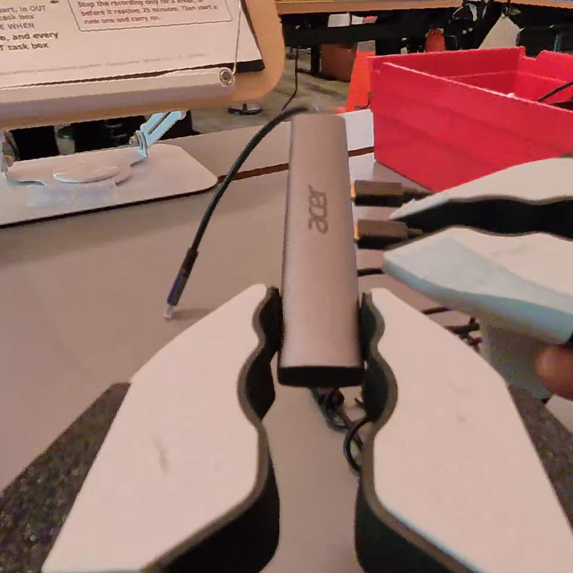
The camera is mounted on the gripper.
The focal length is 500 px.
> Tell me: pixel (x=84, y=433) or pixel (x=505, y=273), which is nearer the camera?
Pixel (x=84, y=433)
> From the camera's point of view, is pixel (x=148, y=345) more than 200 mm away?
Yes
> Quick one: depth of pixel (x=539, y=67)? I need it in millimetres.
Approximately 583 mm
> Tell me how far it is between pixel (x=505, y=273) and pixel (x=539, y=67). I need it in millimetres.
Approximately 565 mm
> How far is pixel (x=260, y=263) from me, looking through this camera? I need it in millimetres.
Approximately 379 mm
